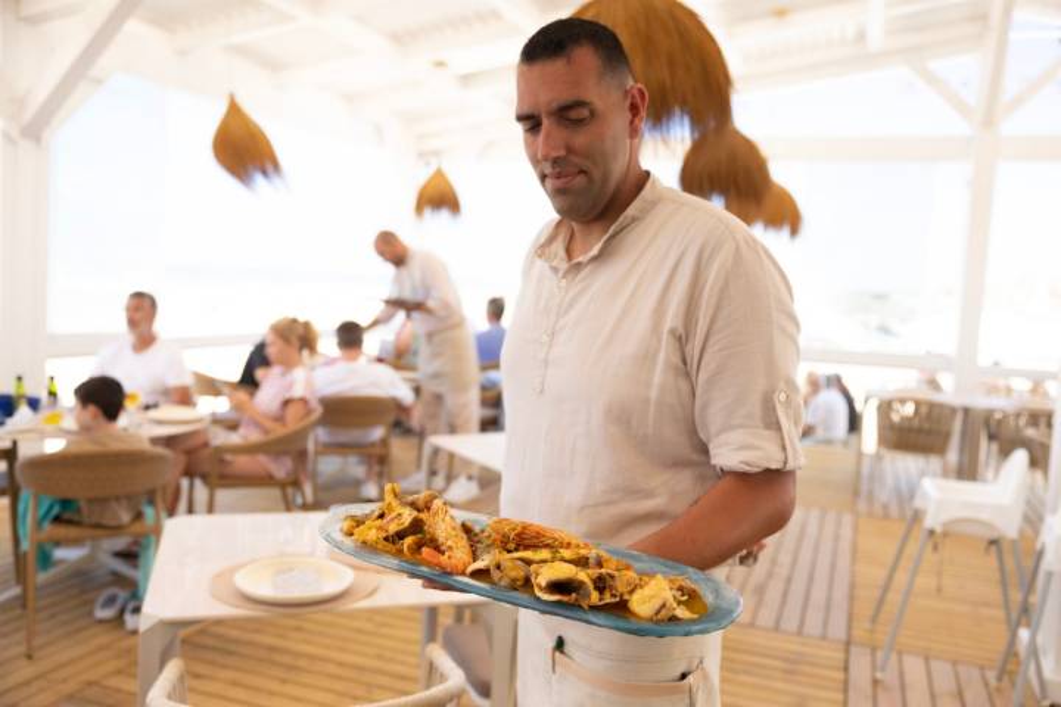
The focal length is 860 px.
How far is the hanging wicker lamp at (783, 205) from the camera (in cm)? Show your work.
Edge pixels: (781, 184), (767, 229)
Physical span ~ 28.1 cm
Apparent span = sqrt((781 - 767)**2 + (229 - 184)**2) = 47 px
Distance = focal length * physical span / apparent span = 860 * 28.1 / 47 = 514.2 cm
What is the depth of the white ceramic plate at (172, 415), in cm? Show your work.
Edge pixels: (144, 413), (207, 415)
Physical span ~ 31.8 cm
Apparent span = sqrt((207 - 144)**2 + (415 - 413)**2) = 63 px
Distance = focal length * physical span / apparent span = 860 * 31.8 / 63 = 434.1 cm
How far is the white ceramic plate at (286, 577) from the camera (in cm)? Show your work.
Edge pixels: (232, 580), (354, 580)
Physical span ~ 26.2 cm
Apparent span = 354 - 232 = 122 px
Distance = focal length * physical span / apparent span = 860 * 26.2 / 122 = 184.7 cm
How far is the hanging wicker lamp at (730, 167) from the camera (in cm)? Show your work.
Edge pixels: (679, 175), (770, 175)
Physical span ~ 32.5 cm
Apparent span = 770 - 679 = 91 px
Distance = focal length * physical span / apparent span = 860 * 32.5 / 91 = 307.1 cm
